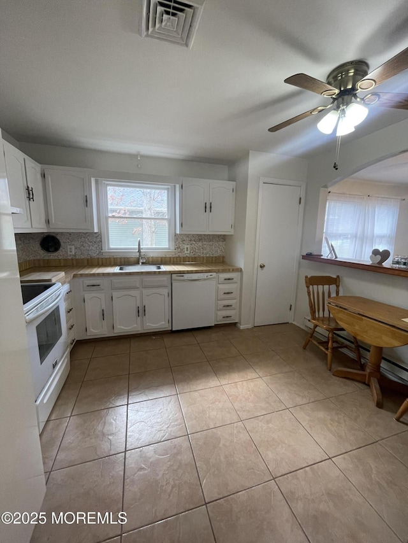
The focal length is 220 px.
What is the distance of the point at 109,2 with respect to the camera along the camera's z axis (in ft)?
3.29

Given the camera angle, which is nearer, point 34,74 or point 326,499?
point 326,499

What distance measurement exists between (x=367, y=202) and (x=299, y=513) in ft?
15.4

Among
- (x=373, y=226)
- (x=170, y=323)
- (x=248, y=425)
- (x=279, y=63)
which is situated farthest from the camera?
(x=373, y=226)

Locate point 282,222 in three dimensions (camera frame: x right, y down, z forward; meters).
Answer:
(1.13, -0.71, 3.10)

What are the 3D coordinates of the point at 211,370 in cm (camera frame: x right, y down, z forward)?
(8, 103, 225)

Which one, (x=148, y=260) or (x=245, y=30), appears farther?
(x=148, y=260)

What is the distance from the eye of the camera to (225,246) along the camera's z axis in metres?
3.64

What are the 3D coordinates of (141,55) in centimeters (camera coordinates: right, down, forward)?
(-38, -131, 130)

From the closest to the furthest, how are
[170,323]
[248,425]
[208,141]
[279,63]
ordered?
[279,63]
[248,425]
[208,141]
[170,323]

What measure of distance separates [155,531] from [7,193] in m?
1.67

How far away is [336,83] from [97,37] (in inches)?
58.0

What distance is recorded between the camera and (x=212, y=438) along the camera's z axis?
1481mm

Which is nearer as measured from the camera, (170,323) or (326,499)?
(326,499)

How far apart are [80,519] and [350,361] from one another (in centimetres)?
269

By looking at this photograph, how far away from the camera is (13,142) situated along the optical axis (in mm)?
2504

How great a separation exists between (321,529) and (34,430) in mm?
1484

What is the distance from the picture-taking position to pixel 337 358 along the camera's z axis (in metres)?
2.53

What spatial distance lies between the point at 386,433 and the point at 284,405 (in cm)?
69

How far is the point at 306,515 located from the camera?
1.09 meters

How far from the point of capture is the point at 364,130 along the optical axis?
2150 millimetres

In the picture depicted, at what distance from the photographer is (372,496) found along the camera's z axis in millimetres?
1177

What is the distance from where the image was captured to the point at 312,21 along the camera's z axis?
107 centimetres
